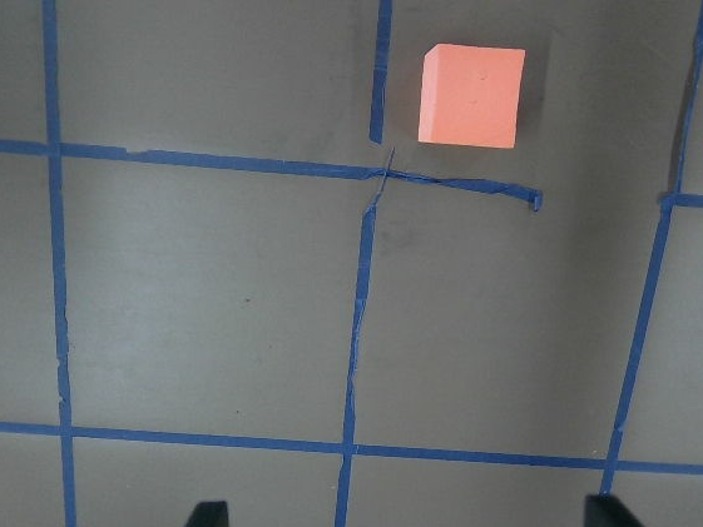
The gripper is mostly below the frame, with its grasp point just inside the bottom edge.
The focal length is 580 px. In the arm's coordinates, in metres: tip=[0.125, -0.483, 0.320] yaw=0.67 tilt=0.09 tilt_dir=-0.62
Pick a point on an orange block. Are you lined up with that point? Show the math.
Orange block: pixel (470, 81)
Going straight down, the gripper lands at: (366, 297)
Gap right in the image ≈ 0.070 m
Gap up in the image ≈ 0.155 m
Image right, in the arm's axes = (cos(yaw), sin(yaw)) = (cos(0.67), sin(0.67)) = (0.784, 0.621)
Image up, in the arm's axes = (-sin(yaw), cos(yaw)) = (-0.621, 0.784)
Move = gap right · image right + gap up · image up = 0.070 · (0.784, 0.621) + 0.155 · (-0.621, 0.784) = (-0.041, 0.165) m
Target = tip + move = (0.125, -0.483) + (-0.041, 0.165) = (0.084, -0.318) m
Distance to move = √((-0.041)² + 0.165²) = 0.170 m
Lined up (within 0.02 m)? 0.170 ≥ 0.02, so no
